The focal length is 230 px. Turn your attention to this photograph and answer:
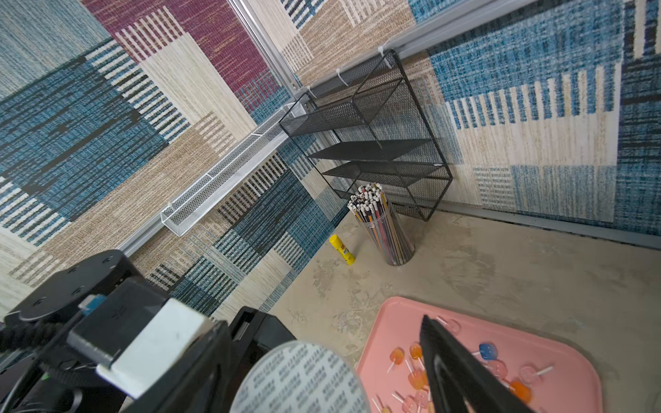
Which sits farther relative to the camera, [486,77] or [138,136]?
[138,136]

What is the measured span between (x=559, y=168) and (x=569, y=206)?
0.08 m

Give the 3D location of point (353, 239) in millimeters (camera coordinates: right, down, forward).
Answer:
(83, 102, 717)

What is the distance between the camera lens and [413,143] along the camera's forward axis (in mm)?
481

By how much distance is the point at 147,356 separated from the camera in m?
0.09

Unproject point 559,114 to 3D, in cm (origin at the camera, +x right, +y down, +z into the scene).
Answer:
(34.5, -12.3, 34.2)

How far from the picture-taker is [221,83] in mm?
627

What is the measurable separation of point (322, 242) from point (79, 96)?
727mm

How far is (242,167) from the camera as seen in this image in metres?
0.64

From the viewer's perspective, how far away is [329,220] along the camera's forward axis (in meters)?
0.88

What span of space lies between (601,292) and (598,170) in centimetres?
17.1

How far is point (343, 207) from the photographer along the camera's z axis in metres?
0.91

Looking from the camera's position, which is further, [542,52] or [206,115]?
[206,115]

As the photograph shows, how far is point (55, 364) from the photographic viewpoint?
0.465ft

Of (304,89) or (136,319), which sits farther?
(304,89)

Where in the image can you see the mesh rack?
[376,149]

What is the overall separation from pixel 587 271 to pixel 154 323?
54.7 cm

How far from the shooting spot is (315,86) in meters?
0.59
